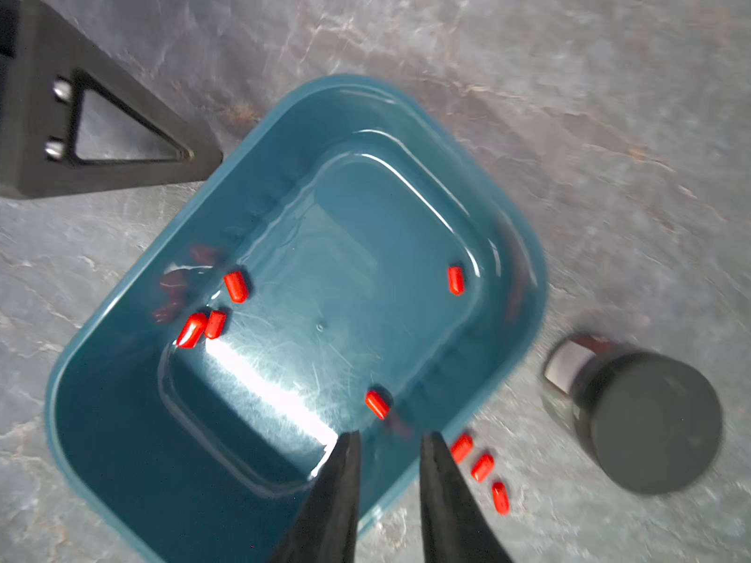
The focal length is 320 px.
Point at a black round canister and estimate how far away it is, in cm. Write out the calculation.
Pixel: (651, 420)
Endpoints: (605, 473), (652, 351)
Span in the image = √((652 - 605)² + (473 - 351)²) = 131 px
Actual span ≈ 6.4 cm
Distance from the camera = focal length × actual span / span in the image = 320 × 6.4 / 131 = 15.6 cm
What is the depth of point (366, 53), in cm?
20.9
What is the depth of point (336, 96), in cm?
15.2
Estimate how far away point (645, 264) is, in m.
0.216
